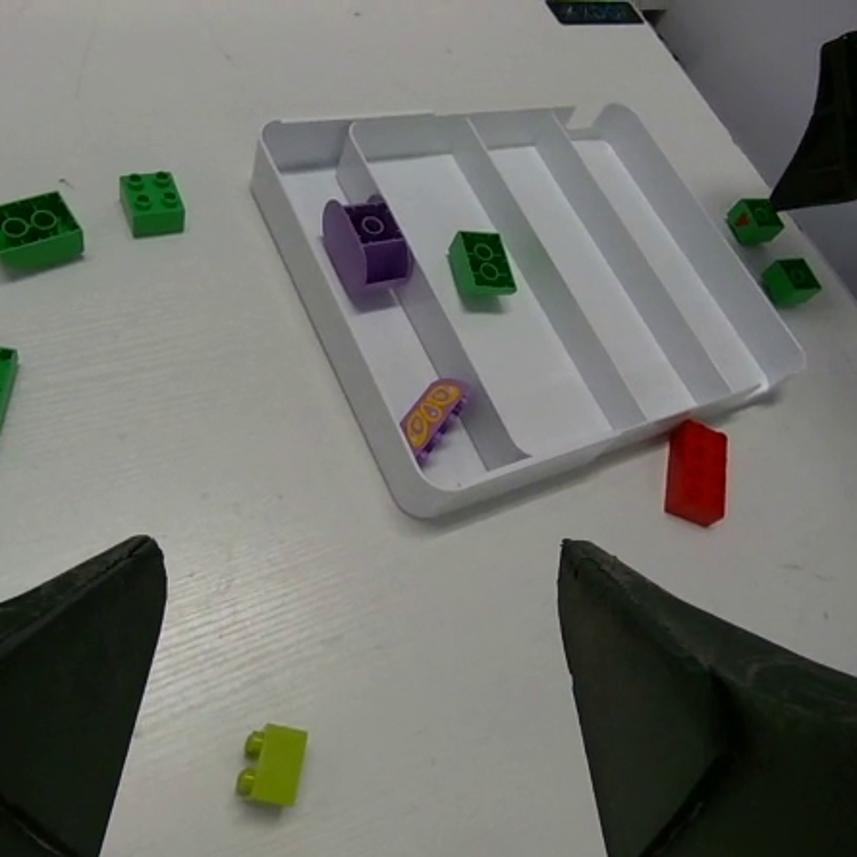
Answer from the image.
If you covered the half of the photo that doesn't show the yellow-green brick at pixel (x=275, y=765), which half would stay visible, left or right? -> Left.
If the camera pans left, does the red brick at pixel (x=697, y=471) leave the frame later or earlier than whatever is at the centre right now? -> Earlier.
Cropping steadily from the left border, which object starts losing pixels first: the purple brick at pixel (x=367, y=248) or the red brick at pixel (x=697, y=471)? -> The purple brick.
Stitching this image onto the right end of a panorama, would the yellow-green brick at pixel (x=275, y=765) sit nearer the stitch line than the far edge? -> Yes.
